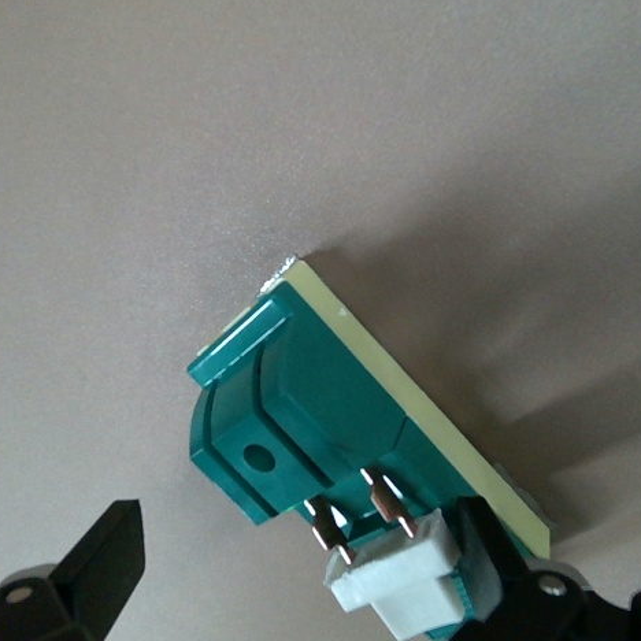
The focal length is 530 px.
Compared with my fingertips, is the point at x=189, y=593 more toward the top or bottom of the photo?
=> bottom
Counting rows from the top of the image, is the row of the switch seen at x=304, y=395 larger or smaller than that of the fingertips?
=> smaller
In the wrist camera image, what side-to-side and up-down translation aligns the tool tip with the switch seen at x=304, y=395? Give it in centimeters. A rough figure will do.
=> 0 to the right, then 4 up
